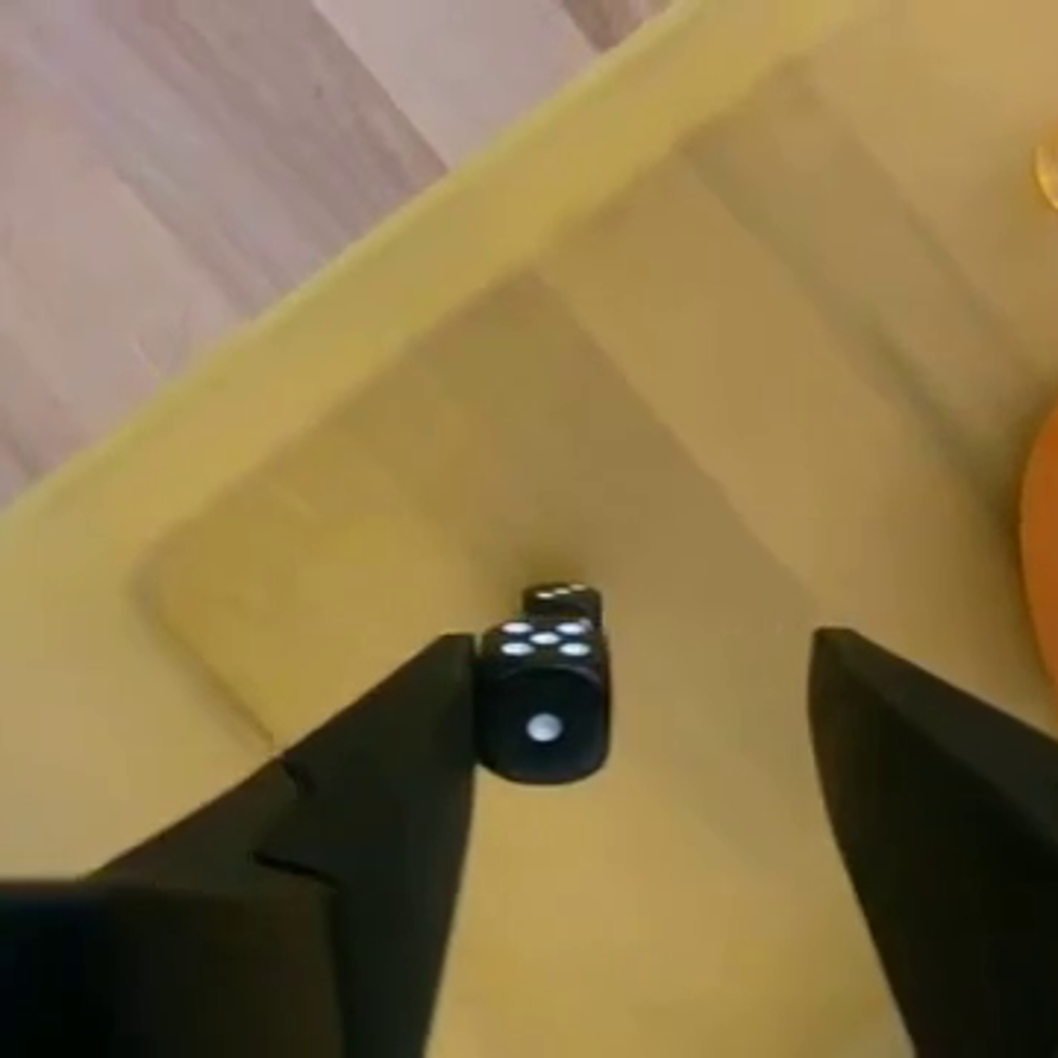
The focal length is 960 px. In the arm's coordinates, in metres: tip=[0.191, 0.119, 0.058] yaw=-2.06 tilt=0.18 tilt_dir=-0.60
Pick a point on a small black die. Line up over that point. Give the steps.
Small black die: pixel (542, 695)
Spot straight below the gripper: (625, 552)
Offset right in the image ≈ -0.014 m
Offset up in the image ≈ 0.004 m
Image right, in the arm's axes = (cos(yaw), sin(yaw)) = (cos(-2.06), sin(-2.06)) = (-0.470, -0.883)
Image up, in the arm's axes = (-sin(yaw), cos(yaw)) = (0.883, -0.470)
Move = offset right * image right + offset up * image up = -0.014 * (-0.470, -0.883) + 0.004 * (0.883, -0.470) = (0.010, 0.010) m
Goal = tip + move = (0.191, 0.119) + (0.010, 0.010) = (0.201, 0.129) m
Distance to move = sqrt(0.010^2 + 0.010^2) = 0.014 m
Already lined up (within 0.02 m)? 0.014 < 0.02, so yes
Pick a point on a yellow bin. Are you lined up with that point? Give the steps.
Yellow bin: pixel (674, 371)
Spot straight below the gripper: (625, 552)
Offset right in the image ≈ 0.009 m
Offset up in the image ≈ 0.033 m
Image right, in the arm's axes = (cos(yaw), sin(yaw)) = (cos(-2.06), sin(-2.06)) = (-0.470, -0.883)
Image up, in the arm's axes = (-sin(yaw), cos(yaw)) = (0.883, -0.470)
Move = offset right * image right + offset up * image up = 0.009 * (-0.470, -0.883) + 0.033 * (0.883, -0.470) = (0.025, -0.023) m
Goal = tip + move = (0.191, 0.119) + (0.025, -0.023) = (0.216, 0.096) m
Distance to move = sqrt(0.025^2 + (-0.023)^2) = 0.034 m
Lined up (within 0.02 m)? 0.034 >= 0.02, so no
